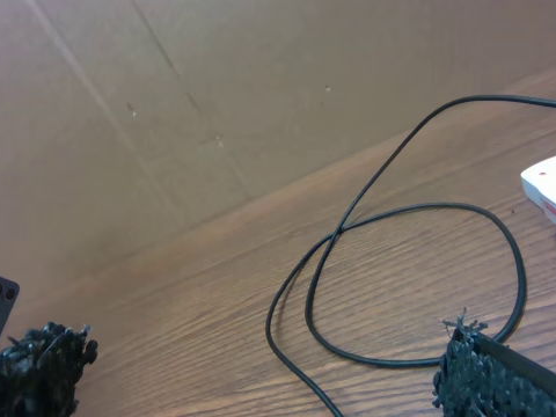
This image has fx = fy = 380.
depth diff the cardboard wall located at (x=189, y=104) - the surface at (x=412, y=248) (millimeters): 226
closer one (the surface at (x=390, y=131), the surface at (x=467, y=185)): surface at (x=467, y=185)
depth order the surface at (x=79, y=351) vs the surface at (x=61, y=311) - farther: surface at (x=61, y=311)
measured depth of the surface at (x=338, y=357) (millimeters): 310
the surface at (x=191, y=55) camera distance (millimeters): 562
